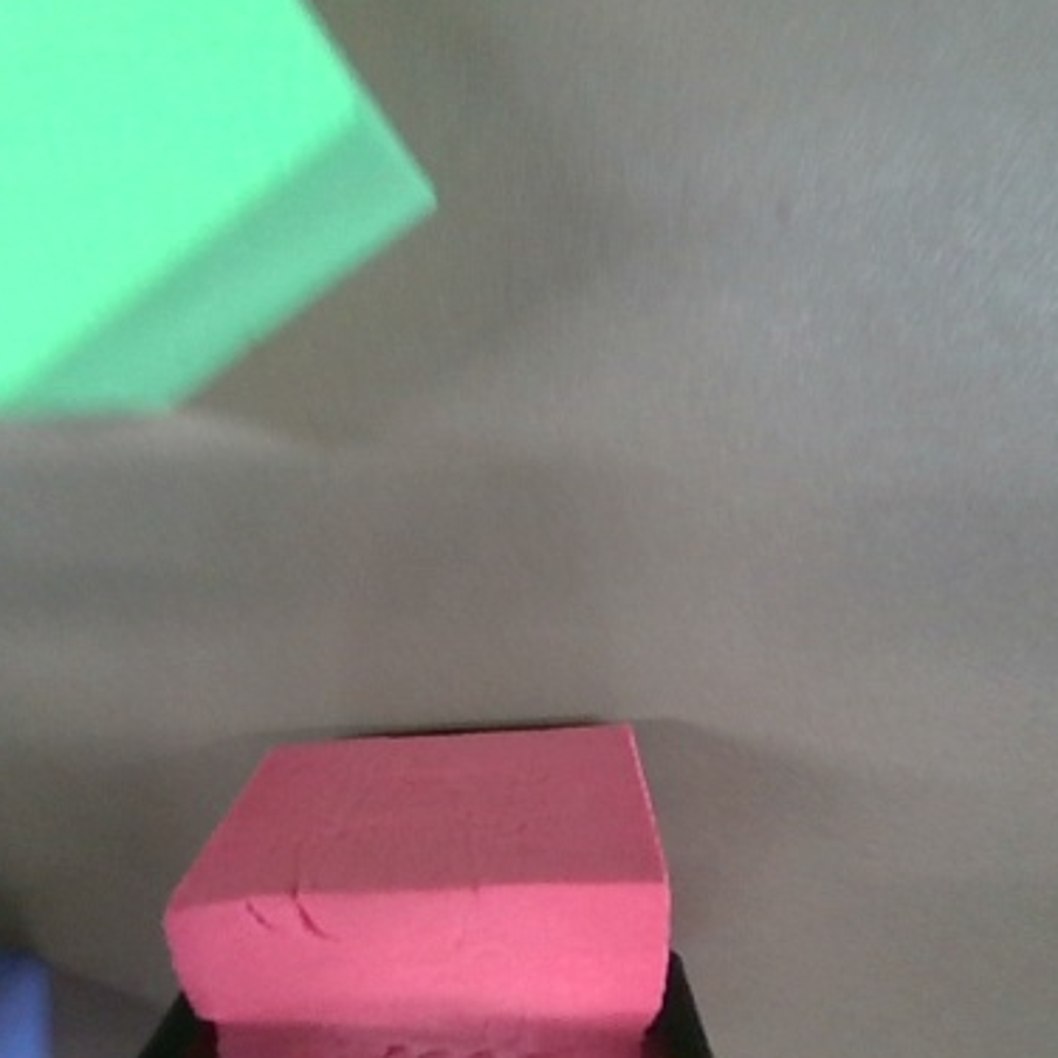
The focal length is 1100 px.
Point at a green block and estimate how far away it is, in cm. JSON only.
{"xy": [88, 148], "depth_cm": 12.6}
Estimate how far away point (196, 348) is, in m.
0.166
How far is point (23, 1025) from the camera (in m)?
0.211
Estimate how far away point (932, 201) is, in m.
0.178
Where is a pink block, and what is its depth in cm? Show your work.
Pixel: (421, 923)
Edges: (193, 1002), (658, 1002)
Apparent size = 658 − 193 = 465 px
Actual size ≈ 5.8 cm
Distance = focal length × actual size / apparent size = 1100 × 5.8 / 465 = 13.7 cm
